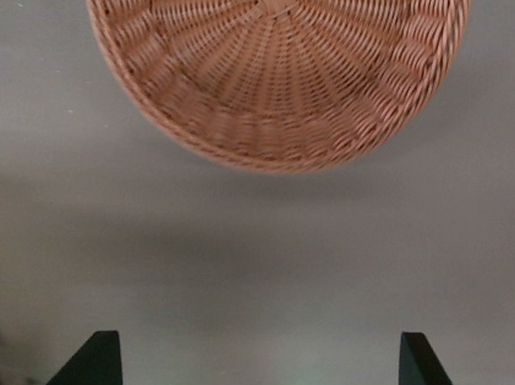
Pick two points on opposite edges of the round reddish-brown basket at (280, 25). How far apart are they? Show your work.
True size ≈ 28.5 cm
Edges: (94, 29), (461, 29)
Size in the image = 461 - 94 = 367 px
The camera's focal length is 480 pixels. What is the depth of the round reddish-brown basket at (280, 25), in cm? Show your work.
Distance = focal length · true size / size in the image = 480 · 28.5 / 367 = 37.3 cm
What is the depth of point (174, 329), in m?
0.566
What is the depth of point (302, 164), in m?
0.412
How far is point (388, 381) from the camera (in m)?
0.587
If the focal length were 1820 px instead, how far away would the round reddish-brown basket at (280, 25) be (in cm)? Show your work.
Distance = focal length · true size / size in the image = 1820 · 28.5 / 367 = 141.3 cm
